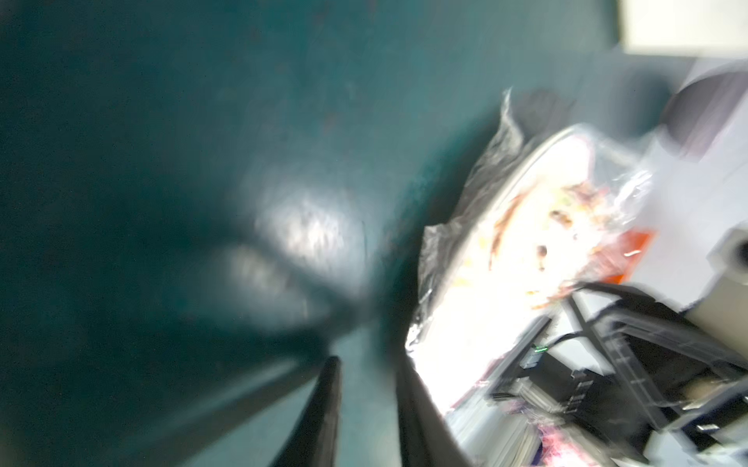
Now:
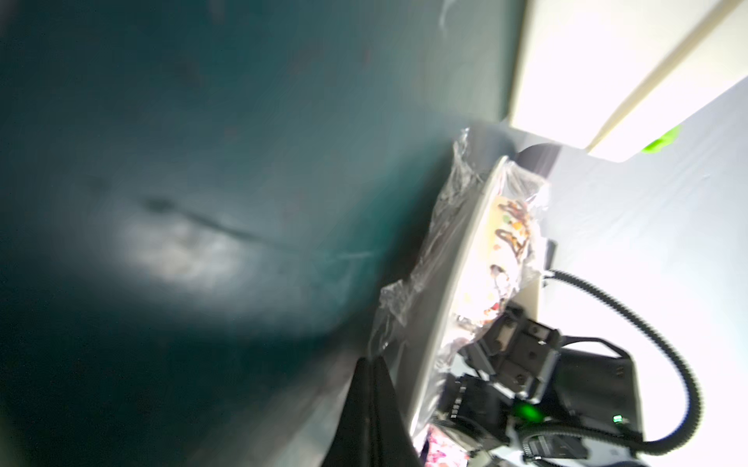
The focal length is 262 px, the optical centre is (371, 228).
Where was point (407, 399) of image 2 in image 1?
moved
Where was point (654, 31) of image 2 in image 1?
out of view
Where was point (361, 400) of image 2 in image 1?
on the gripper
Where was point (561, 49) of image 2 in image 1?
out of view
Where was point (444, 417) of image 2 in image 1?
[564, 408]
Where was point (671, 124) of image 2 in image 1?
out of view
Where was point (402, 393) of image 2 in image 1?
moved
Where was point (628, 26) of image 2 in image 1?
out of view
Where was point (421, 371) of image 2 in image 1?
moved
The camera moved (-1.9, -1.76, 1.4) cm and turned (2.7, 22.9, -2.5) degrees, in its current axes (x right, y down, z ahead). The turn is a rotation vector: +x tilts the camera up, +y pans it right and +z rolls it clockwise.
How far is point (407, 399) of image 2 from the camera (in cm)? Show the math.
Same point in image 1: it moved, so can't triangulate
Depth by eye ≈ 8.4 cm
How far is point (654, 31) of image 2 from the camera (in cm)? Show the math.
Same point in image 1: out of view, so can't triangulate
Depth by eye ≈ 8.9 cm
